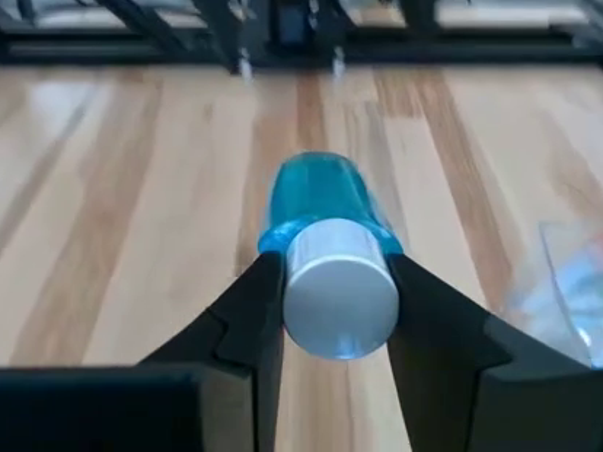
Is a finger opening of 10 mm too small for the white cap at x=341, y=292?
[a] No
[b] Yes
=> b
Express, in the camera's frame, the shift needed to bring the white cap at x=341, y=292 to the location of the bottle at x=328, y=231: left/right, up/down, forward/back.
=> 1 mm left, 10 mm up, 12 mm forward
